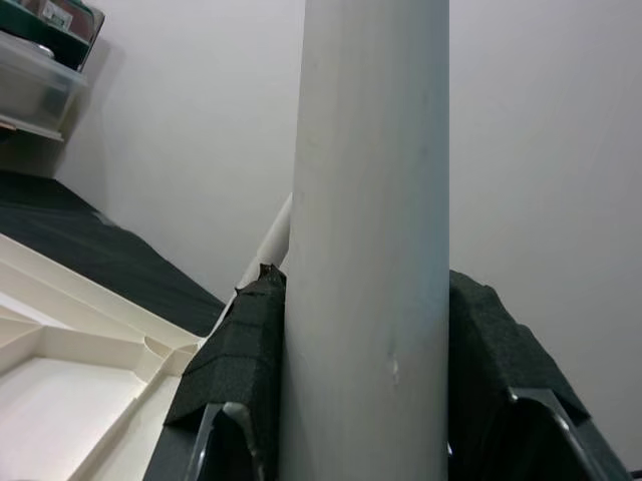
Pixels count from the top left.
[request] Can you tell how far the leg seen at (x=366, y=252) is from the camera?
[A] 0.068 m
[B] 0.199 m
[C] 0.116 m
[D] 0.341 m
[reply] A
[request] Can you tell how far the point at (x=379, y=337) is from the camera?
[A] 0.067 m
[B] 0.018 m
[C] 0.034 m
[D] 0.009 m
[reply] A
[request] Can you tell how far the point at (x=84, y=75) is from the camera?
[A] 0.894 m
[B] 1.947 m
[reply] A
